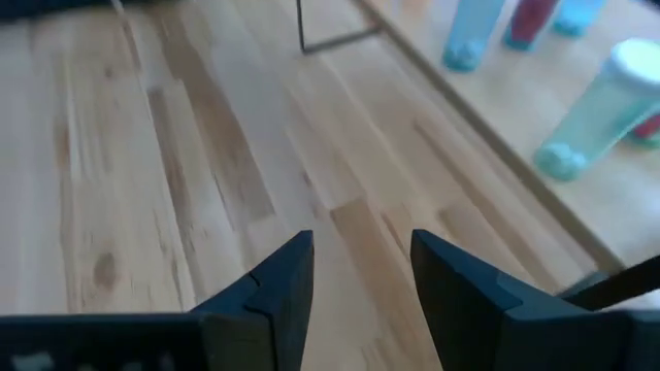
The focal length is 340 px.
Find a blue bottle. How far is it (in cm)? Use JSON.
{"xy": [615, 104], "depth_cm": 13.0}
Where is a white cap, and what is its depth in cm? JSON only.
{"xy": [633, 63], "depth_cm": 12.0}
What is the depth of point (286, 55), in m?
0.448
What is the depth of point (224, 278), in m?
0.284
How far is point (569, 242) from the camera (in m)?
0.310
